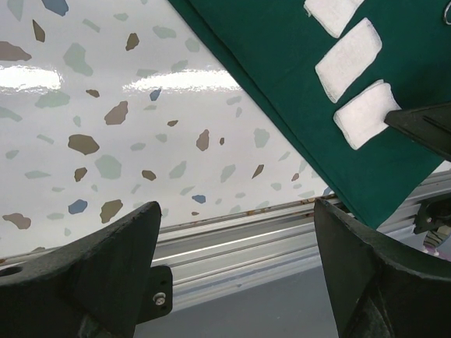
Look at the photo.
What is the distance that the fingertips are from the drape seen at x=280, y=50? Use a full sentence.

Measured at the fingertips, my distance to the drape seen at x=280, y=50 is 6.3 inches.

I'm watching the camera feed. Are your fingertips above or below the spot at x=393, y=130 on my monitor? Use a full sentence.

In the picture, the fingertips are below the spot at x=393, y=130.

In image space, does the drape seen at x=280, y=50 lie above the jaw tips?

Yes.

